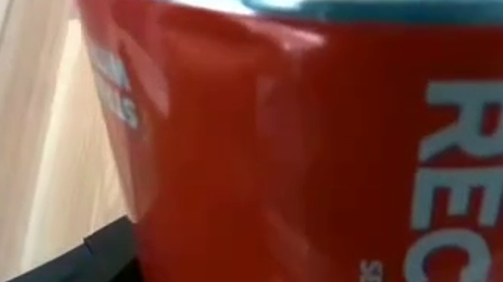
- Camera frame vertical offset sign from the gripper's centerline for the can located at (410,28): up
